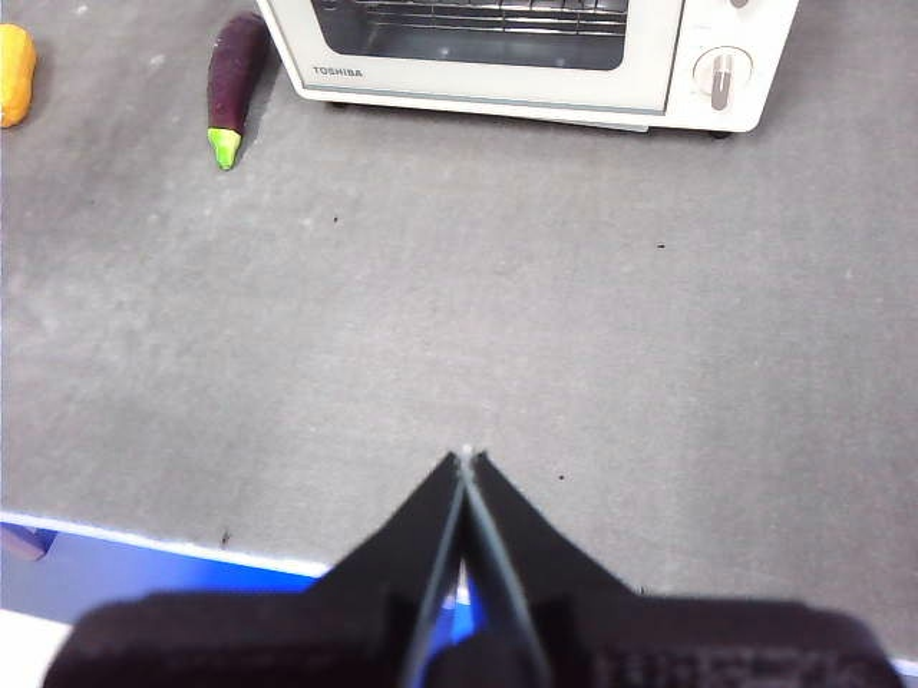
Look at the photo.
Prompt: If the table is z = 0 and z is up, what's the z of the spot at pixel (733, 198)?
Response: 0.0 in

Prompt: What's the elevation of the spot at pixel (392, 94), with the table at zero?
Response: 1.3 in

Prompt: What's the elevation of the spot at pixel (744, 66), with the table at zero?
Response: 3.3 in

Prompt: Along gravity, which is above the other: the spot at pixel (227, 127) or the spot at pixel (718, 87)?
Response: the spot at pixel (718, 87)

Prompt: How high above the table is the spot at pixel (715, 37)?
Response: 4.1 in

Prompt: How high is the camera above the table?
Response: 15.2 in

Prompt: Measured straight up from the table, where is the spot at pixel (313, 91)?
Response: 1.2 in

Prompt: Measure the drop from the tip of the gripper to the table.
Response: 10.1 in

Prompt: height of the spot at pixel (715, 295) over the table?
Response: 0.0 in

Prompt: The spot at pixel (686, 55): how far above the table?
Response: 3.5 in

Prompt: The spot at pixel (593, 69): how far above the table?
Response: 2.7 in

